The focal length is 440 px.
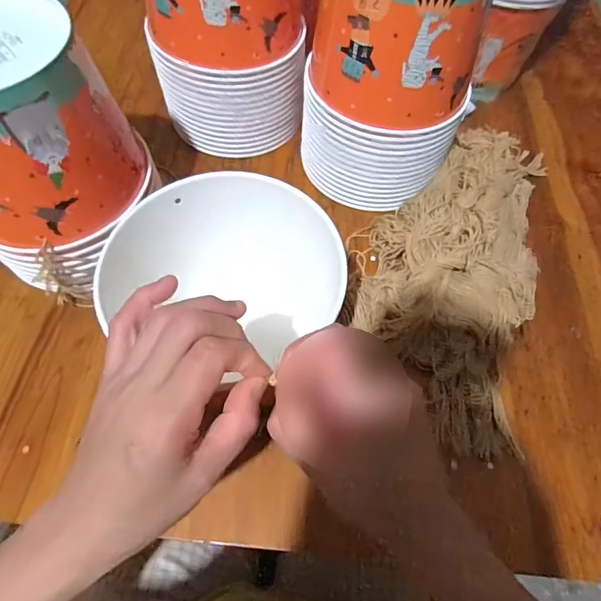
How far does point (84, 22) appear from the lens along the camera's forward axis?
59.1 centimetres

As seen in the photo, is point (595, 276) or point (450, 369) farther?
point (595, 276)

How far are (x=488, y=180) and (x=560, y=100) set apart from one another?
0.252 metres

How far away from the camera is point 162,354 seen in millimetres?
223

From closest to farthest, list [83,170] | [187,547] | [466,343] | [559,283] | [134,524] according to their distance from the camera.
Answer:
[134,524] < [83,170] < [466,343] < [559,283] < [187,547]

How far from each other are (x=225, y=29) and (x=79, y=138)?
6.72 inches

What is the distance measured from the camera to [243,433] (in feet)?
0.779

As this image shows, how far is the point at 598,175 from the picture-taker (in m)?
0.511

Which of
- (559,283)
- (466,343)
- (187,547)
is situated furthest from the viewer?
(187,547)

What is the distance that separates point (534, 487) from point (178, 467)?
0.965 ft

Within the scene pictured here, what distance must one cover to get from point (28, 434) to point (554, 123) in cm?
67.6

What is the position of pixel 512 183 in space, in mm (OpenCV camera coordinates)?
(239, -133, 477)

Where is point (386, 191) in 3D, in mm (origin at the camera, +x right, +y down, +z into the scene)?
(92, -118, 459)

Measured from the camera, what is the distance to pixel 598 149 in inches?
20.77

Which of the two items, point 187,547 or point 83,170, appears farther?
point 187,547

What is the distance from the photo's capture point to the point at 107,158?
35.1cm

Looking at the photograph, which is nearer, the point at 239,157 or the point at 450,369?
the point at 450,369

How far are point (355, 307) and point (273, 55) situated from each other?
0.263m

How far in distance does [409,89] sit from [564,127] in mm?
325

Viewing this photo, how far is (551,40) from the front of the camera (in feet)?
2.091

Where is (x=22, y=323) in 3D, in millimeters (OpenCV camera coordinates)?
(-257, 20, 423)

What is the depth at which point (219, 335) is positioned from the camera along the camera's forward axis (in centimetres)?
23.0

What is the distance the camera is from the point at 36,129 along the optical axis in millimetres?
293
